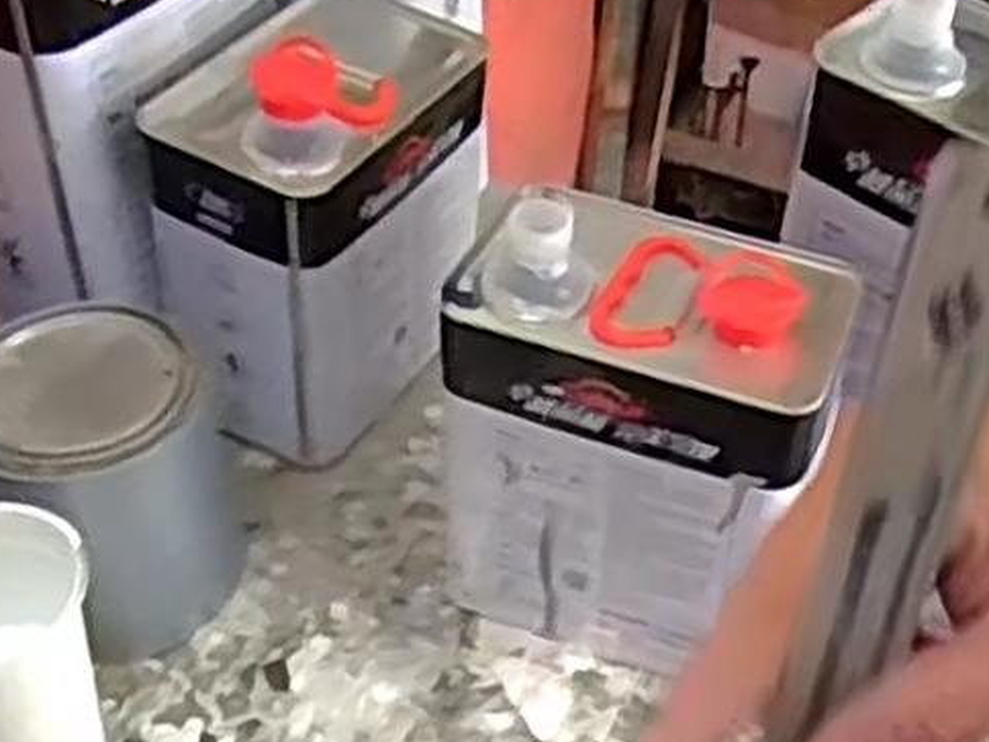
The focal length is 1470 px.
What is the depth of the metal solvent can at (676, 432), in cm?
69.7
